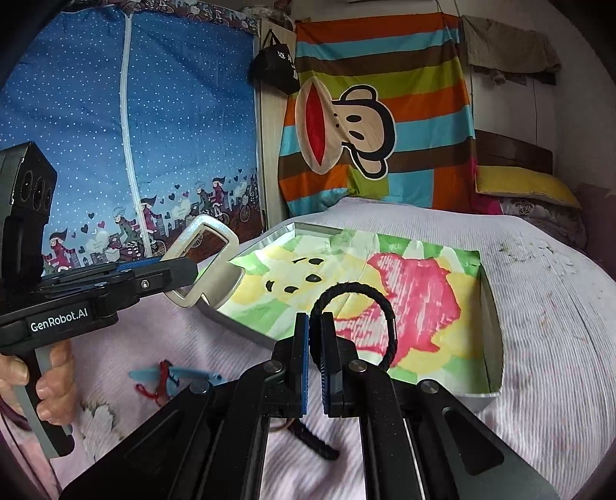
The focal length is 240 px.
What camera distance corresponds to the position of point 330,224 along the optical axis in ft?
1.638

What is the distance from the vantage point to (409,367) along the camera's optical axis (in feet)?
0.658

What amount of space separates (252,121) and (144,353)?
1247 mm

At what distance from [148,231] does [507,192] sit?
1555mm

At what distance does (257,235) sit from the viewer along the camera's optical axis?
1.400 m

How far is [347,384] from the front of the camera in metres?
0.072

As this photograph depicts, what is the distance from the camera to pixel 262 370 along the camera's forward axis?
7.2 cm

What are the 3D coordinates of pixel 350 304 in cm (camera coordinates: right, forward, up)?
(5.1, 28.9, -5.6)

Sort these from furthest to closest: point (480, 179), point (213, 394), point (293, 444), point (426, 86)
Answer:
point (426, 86)
point (480, 179)
point (293, 444)
point (213, 394)

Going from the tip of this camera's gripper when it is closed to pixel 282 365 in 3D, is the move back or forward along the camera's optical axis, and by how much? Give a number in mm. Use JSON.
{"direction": "back", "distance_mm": 53}

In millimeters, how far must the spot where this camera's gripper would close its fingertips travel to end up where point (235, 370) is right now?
135

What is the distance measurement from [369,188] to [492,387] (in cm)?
130.6

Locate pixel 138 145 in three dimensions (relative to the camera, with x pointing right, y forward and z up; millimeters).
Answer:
(-624, 623, 415)

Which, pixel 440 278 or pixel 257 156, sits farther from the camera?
pixel 257 156

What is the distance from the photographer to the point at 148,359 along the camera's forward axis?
0.195 m

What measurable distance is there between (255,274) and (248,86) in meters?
1.197

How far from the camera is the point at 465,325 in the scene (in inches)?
9.25

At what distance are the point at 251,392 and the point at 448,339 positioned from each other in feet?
0.802

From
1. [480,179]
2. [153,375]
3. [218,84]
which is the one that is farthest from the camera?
[480,179]

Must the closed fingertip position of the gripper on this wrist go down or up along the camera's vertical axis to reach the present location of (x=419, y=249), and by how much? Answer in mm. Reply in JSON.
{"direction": "up", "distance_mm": 52}

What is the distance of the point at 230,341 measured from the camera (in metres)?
0.245

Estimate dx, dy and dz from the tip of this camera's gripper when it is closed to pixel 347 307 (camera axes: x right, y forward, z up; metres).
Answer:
(0.045, 0.154, -0.023)

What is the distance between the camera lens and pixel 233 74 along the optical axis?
0.881m

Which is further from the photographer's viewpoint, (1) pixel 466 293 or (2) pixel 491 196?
(2) pixel 491 196

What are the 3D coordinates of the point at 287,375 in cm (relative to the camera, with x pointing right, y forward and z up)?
(-0.7, 7.4, -4.0)

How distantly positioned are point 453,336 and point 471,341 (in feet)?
0.077

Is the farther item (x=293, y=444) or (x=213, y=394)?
(x=293, y=444)
